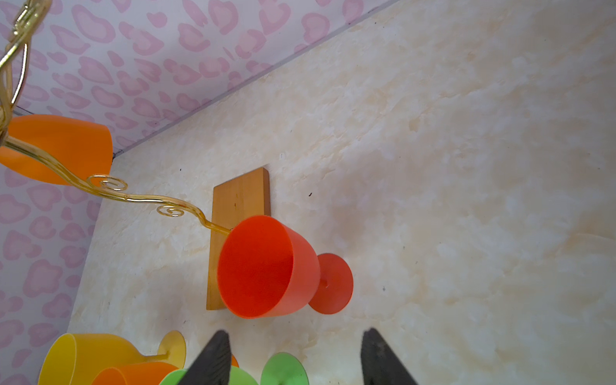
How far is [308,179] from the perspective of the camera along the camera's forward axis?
431 mm

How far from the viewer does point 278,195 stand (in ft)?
1.47

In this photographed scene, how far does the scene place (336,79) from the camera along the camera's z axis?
0.48 meters

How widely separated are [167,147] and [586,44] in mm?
781

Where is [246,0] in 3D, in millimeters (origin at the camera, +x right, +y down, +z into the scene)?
(-116, -337, 487)

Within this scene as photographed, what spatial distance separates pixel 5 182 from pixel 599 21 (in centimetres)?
117.0

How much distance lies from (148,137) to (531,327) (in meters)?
0.91

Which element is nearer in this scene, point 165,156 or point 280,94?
point 280,94

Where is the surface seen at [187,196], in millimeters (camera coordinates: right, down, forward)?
(-272, 9, 567)

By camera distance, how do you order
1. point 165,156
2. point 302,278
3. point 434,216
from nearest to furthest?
point 302,278 → point 434,216 → point 165,156

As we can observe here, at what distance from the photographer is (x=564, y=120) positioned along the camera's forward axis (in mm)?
302

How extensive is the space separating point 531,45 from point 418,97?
0.439ft

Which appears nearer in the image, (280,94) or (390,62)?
(390,62)

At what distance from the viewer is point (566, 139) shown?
29.5 centimetres

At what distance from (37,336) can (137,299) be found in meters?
0.37

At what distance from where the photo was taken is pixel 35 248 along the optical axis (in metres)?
0.65

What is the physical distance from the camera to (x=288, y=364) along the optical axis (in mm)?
341

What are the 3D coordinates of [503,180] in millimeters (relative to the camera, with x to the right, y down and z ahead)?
(220, -13, 309)

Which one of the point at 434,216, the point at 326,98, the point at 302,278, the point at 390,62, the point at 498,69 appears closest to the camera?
the point at 302,278

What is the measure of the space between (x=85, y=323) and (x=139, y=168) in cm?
38.5

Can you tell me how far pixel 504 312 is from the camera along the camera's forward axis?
26.8 centimetres

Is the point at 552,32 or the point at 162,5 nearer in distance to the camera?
the point at 552,32

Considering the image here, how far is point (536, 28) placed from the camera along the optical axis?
350 millimetres
